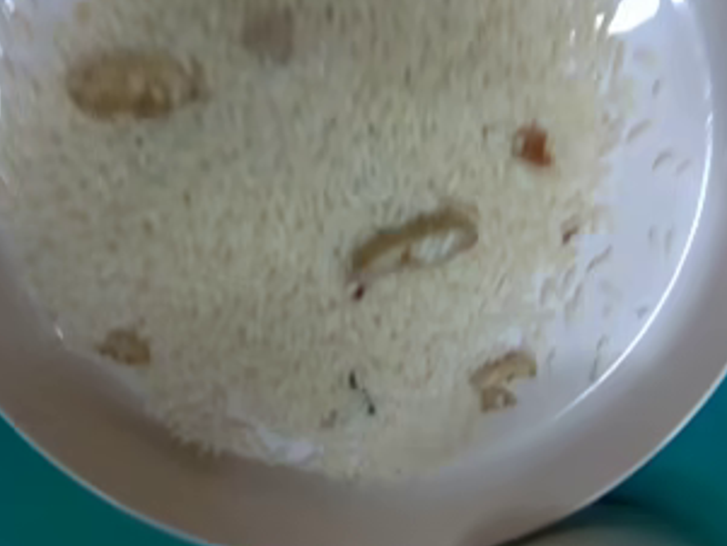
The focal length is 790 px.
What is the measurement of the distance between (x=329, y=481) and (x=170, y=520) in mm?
38

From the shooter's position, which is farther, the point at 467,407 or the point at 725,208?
the point at 467,407

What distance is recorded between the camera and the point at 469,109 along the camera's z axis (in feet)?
0.552

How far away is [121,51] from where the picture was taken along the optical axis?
170 millimetres

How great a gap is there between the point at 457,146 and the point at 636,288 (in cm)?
5.7

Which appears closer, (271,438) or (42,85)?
(42,85)

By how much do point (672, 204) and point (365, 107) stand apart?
7.4 cm

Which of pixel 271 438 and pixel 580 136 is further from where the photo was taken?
pixel 271 438

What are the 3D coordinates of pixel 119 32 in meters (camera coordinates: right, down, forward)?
(-0.048, -0.048, 0.169)

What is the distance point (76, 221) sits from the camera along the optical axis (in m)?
0.180

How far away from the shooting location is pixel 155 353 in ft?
0.617

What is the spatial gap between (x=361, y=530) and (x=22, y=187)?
0.106m

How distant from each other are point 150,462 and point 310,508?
38 mm

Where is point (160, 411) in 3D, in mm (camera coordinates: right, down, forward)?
(-47, 33, 192)

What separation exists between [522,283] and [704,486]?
0.084 m

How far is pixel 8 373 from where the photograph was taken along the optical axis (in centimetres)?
17.6

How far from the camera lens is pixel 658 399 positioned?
18.0 centimetres

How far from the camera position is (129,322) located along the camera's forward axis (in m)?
0.186

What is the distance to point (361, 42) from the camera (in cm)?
16.6

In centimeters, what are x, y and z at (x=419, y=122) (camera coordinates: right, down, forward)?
(1.2, -3.2, 16.8)

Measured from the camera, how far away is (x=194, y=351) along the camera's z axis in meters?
0.188
